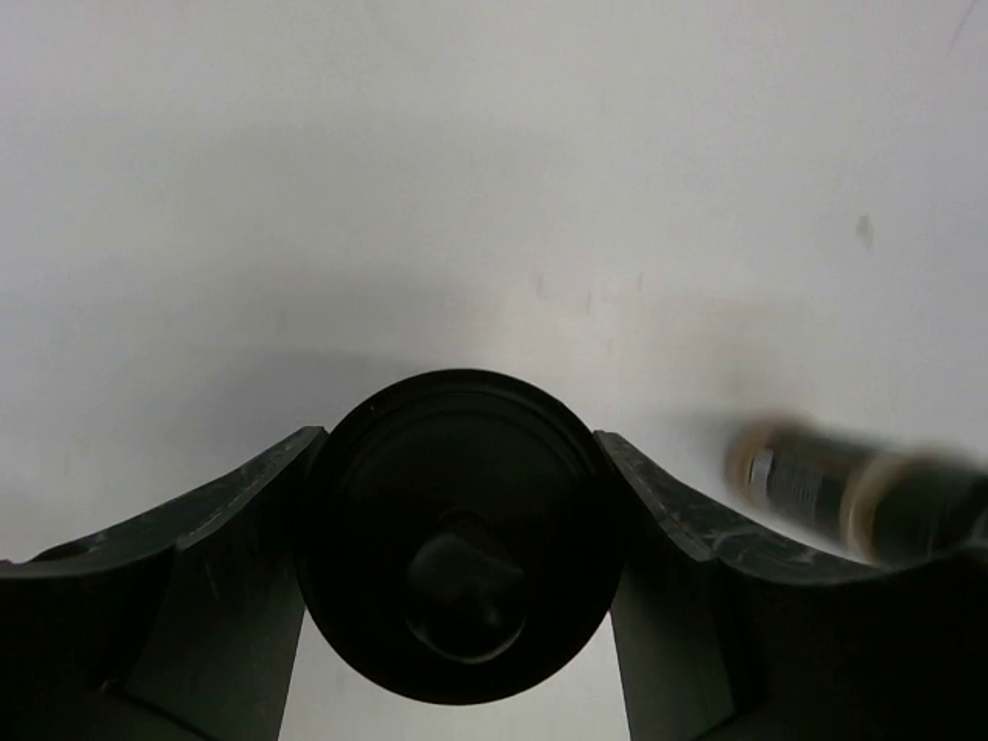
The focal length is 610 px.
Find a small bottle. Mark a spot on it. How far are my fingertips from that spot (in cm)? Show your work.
Where the fingertips would meet: at (460, 444), depth ≈ 14.9 cm
Small bottle: at (897, 508), depth ≈ 14.4 cm
Forward = object depth − fingertip depth = 14.4 − 14.9 = -0.5 cm
Right of the fingertips ≈ 10.5 cm
Down from the fingertips ≈ 1.5 cm
Distance = √(forward² + right² + down²) = √((-0.5)² + 10.5² + 1.5²) = 10.6 cm
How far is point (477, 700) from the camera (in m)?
0.111
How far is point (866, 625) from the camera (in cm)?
4.6
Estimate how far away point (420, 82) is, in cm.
20.9
